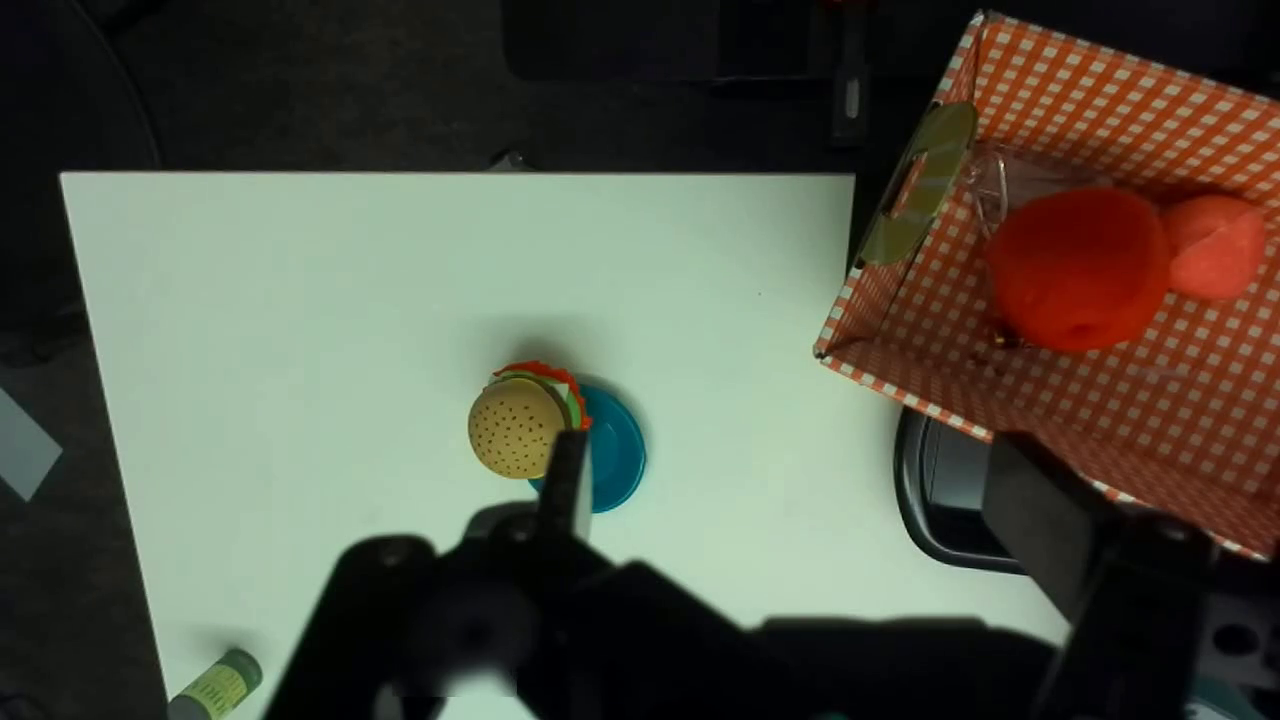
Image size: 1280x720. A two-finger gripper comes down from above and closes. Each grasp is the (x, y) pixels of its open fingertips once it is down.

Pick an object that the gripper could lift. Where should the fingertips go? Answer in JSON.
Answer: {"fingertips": [[474, 375], [572, 455]]}

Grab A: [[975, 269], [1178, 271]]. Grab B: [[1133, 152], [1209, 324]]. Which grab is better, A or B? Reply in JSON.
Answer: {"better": "A", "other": "slips"}

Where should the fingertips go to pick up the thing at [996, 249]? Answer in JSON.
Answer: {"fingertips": [[1058, 182], [1086, 362]]}

